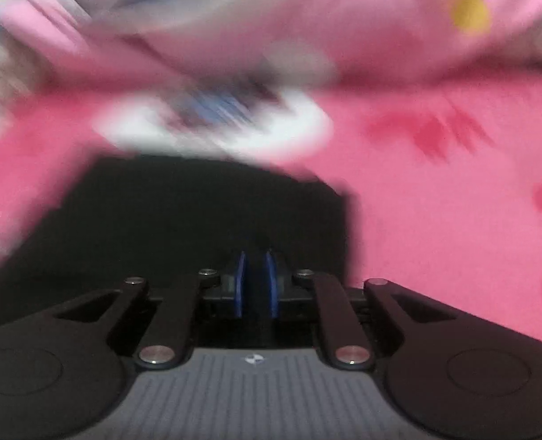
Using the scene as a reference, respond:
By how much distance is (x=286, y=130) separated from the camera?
29.5cm

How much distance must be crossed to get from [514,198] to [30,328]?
0.275 m

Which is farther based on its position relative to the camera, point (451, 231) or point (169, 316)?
point (451, 231)

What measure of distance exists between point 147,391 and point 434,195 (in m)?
0.217

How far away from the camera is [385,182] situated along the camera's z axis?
0.756 feet

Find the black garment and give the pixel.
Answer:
[177,226]

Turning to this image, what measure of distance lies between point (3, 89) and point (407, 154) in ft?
2.066

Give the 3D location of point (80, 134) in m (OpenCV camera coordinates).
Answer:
(-0.240, -0.104, 0.360)

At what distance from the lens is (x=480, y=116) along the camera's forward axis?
27.5 cm

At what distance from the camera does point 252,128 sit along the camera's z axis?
0.305 metres

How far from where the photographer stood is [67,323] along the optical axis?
2.44 inches

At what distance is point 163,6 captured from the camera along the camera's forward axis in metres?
0.293

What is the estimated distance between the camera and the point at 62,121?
0.402 meters

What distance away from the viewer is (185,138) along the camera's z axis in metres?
0.309

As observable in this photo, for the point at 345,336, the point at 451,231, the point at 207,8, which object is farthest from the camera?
the point at 207,8

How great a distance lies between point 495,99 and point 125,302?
15.51 inches

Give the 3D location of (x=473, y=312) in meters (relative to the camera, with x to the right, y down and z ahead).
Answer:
(0.107, 0.052, 0.148)

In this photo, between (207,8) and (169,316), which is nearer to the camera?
(169,316)
